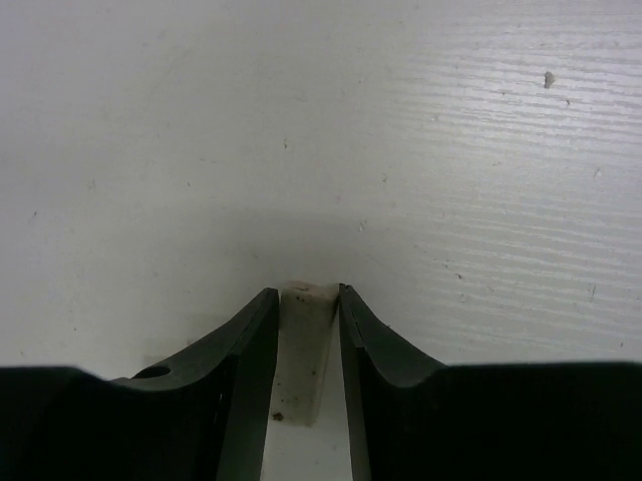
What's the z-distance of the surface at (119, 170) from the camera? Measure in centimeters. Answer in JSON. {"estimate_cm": 16.3}
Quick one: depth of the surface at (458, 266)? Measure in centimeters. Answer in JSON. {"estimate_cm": 14.1}
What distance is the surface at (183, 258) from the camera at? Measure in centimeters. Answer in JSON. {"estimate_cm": 16.2}
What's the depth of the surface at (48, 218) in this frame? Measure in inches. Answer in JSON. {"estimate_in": 6.8}
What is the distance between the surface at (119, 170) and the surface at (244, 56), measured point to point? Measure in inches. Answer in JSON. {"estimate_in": 2.7}
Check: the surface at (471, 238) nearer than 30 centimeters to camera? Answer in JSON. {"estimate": true}
